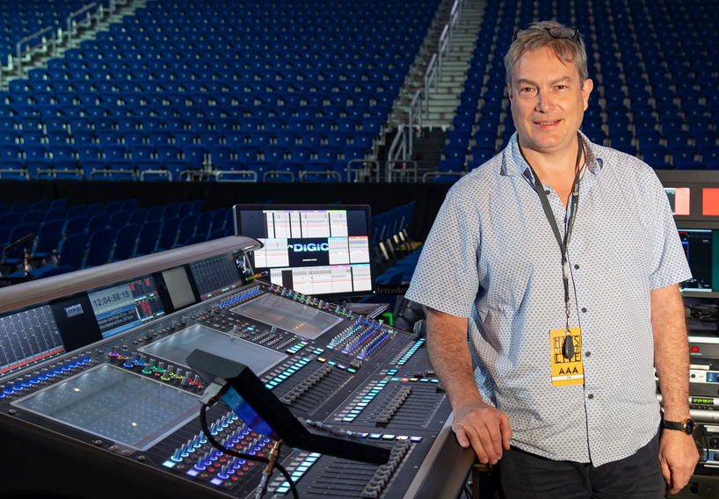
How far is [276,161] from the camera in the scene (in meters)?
10.5

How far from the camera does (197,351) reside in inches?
44.3

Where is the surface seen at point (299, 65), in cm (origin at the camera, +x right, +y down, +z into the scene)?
(-99, -303, 1433)

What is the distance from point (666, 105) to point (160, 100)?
24.3 feet

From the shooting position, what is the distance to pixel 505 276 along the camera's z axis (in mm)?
1665

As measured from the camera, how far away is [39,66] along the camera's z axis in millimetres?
15999

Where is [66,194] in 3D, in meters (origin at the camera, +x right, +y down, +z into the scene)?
(-3.32, -0.62, 9.84)

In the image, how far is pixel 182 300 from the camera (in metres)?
2.06

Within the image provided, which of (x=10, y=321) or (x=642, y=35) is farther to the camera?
(x=642, y=35)

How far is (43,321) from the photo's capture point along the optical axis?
158cm

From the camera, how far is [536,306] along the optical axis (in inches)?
64.8

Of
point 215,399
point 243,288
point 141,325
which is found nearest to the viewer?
point 215,399

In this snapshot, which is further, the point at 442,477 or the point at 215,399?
the point at 442,477

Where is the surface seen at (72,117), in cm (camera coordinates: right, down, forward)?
(-421, -193, 1280)

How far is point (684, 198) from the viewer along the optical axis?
9.05 feet

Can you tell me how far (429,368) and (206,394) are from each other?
42.6 inches

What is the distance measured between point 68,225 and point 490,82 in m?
7.41

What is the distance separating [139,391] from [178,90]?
12.7 m

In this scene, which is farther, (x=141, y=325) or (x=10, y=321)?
(x=141, y=325)

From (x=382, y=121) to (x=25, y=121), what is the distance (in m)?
5.26

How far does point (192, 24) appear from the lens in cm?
1647

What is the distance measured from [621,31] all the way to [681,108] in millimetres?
3438

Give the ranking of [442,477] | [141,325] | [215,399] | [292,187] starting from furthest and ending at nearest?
[292,187], [141,325], [442,477], [215,399]
